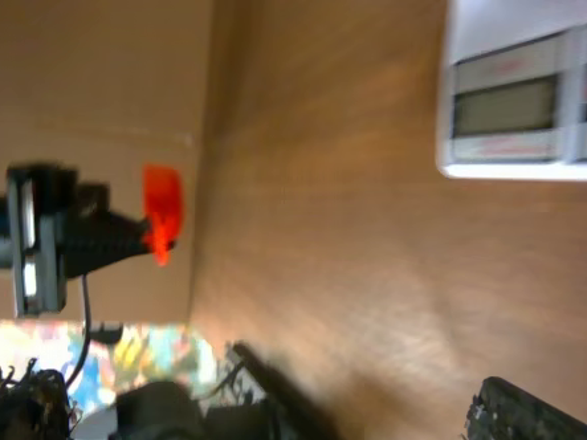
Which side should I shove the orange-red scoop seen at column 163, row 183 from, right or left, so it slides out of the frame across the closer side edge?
Right

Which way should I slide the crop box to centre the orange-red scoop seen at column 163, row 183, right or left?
Left

